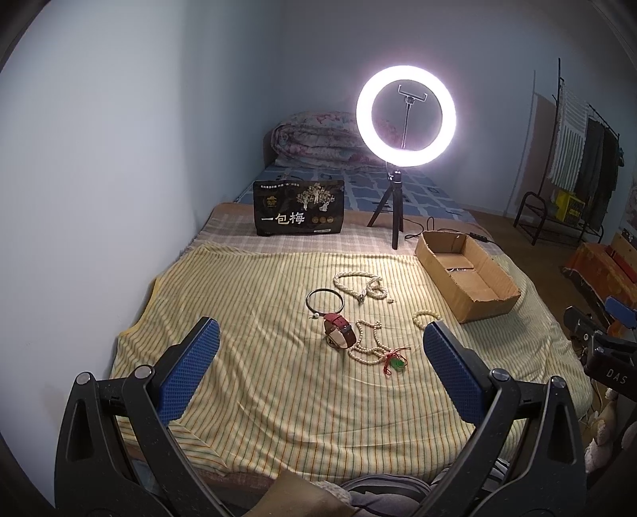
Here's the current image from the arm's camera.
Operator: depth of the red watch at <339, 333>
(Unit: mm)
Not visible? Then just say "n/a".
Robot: about 347 mm
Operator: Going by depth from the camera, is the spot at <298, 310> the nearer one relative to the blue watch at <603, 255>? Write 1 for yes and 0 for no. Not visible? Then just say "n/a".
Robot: n/a
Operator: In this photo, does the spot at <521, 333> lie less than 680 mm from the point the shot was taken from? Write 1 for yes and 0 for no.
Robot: 1
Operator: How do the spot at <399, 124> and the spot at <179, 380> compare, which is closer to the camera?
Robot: the spot at <179, 380>
